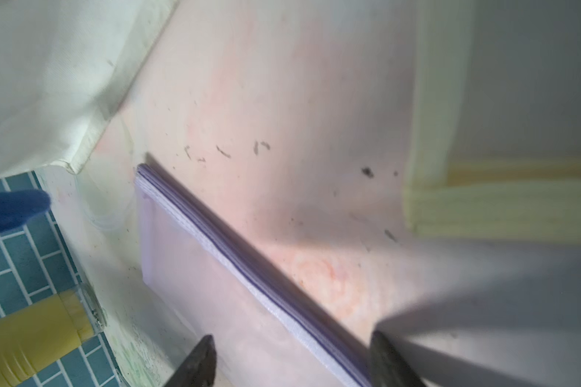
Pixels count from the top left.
* **planar gripper move to the lilac-zippered pouch at 293,363:** 0.3 cm right / 3.9 cm down
* **camera-to-lilac-zippered pouch at 293,363 distance:** 12.9 cm
